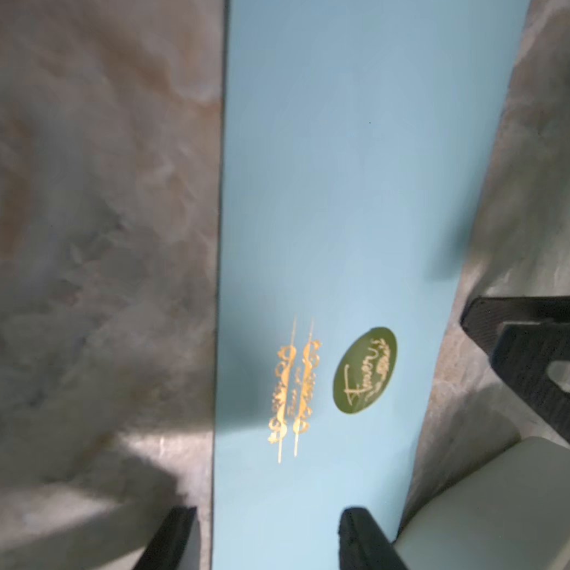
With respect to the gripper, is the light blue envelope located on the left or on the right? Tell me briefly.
The answer is right.
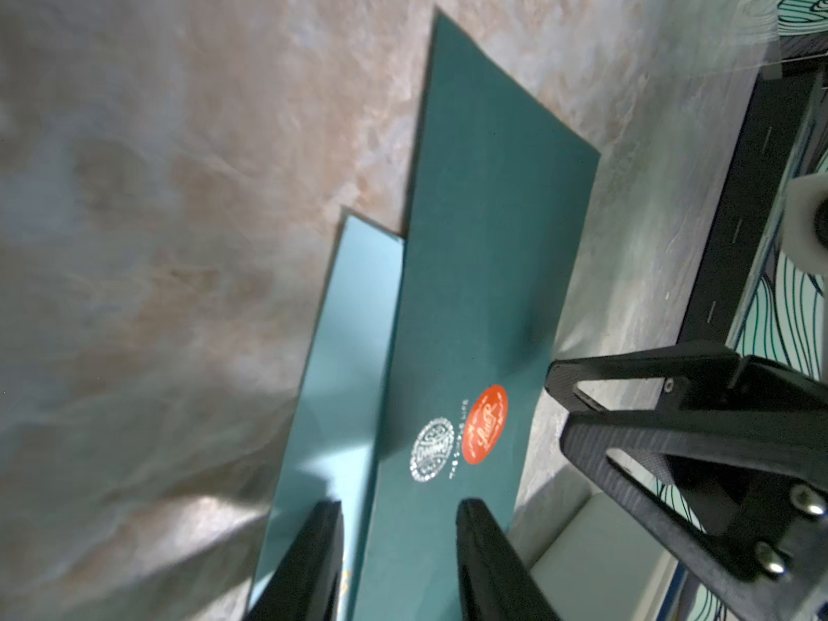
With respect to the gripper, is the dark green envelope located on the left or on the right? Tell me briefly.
The answer is right.
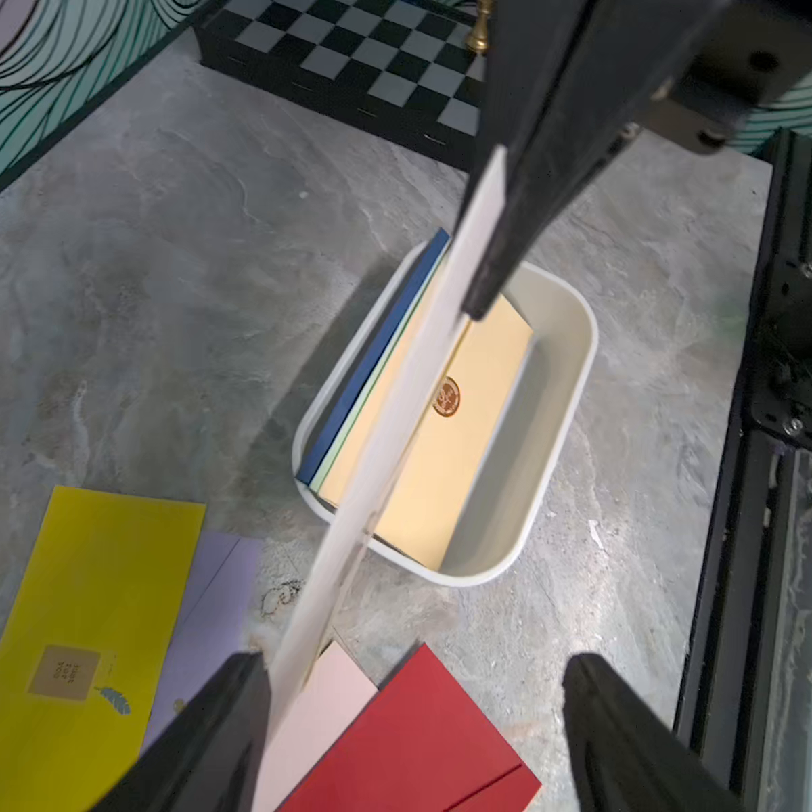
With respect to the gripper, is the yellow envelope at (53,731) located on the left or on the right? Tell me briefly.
The answer is left.
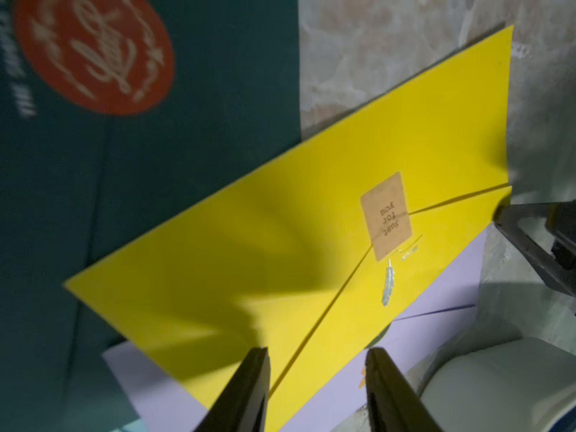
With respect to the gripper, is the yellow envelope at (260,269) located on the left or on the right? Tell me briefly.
The answer is left.
